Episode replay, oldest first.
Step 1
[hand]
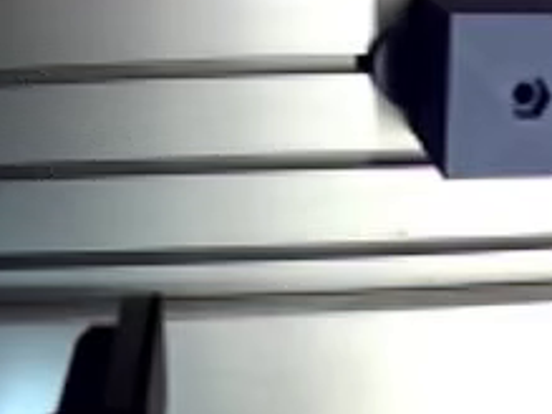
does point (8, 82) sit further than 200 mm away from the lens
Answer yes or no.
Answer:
yes
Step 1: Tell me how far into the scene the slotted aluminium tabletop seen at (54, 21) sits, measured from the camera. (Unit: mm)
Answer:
456
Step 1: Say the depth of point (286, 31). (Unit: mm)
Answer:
465
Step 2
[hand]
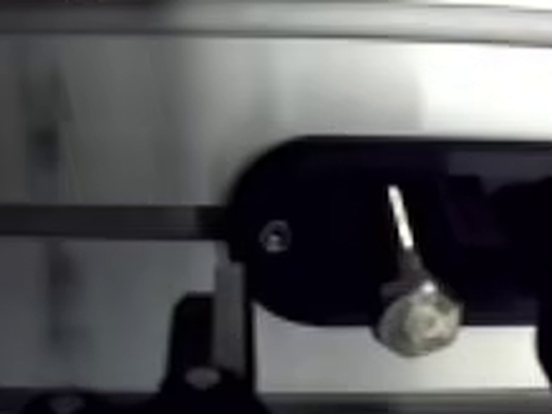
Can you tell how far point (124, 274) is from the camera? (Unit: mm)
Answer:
235
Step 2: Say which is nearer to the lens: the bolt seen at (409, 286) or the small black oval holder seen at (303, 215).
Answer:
bolt
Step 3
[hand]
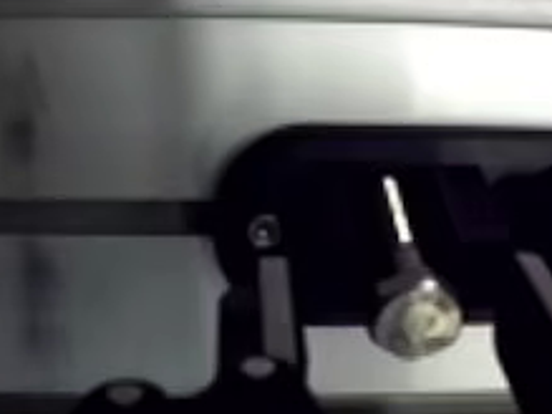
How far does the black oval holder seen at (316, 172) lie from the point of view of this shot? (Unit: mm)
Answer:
209
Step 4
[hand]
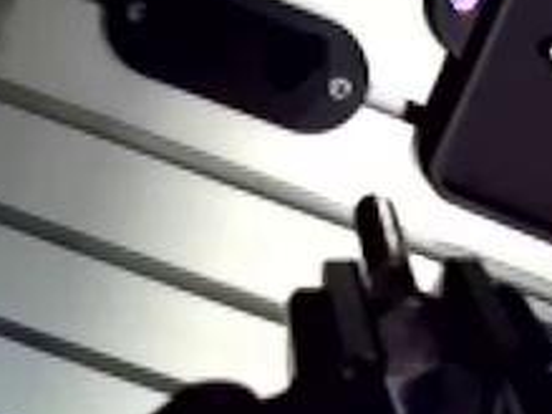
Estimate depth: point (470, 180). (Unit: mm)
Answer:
389
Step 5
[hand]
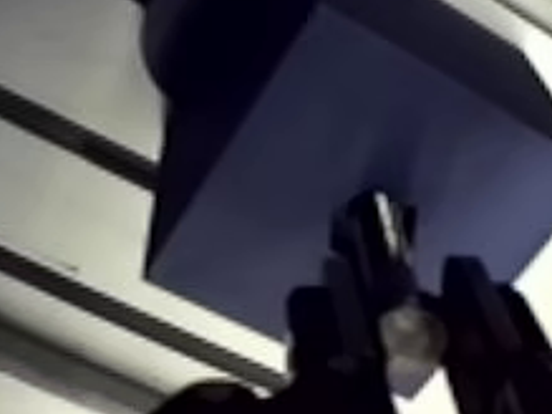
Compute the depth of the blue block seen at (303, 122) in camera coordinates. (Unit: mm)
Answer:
193
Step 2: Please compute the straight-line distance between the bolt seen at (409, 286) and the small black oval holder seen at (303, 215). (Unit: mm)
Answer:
43
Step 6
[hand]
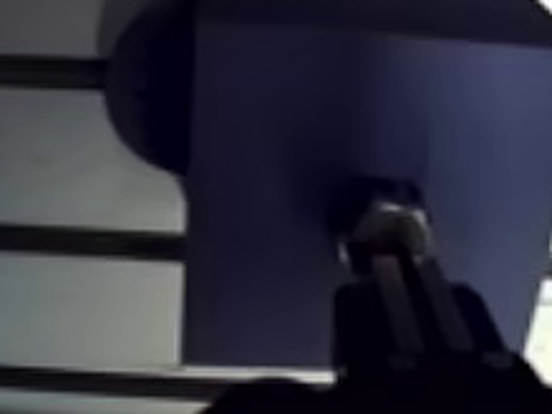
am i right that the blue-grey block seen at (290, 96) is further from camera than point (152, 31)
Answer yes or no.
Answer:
no
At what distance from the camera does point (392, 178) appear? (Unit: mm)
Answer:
181
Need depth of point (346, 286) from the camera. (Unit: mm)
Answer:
173
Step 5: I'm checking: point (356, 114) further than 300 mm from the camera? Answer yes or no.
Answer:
no
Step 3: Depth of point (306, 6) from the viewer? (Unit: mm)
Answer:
216
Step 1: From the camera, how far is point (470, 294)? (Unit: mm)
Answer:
521
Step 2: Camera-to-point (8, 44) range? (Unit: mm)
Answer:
218
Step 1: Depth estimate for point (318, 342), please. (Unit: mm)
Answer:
517
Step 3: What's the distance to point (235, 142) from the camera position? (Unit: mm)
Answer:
216
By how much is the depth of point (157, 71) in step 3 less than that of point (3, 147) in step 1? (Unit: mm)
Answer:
266
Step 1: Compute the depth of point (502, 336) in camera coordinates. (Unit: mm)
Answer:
524
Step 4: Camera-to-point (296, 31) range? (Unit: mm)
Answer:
359
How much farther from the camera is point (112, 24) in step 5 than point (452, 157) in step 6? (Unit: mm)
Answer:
75
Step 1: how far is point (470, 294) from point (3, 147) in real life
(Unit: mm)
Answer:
259
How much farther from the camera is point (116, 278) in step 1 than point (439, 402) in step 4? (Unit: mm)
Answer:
356
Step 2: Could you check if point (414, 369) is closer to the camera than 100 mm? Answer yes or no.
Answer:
no
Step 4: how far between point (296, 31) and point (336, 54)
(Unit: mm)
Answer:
18
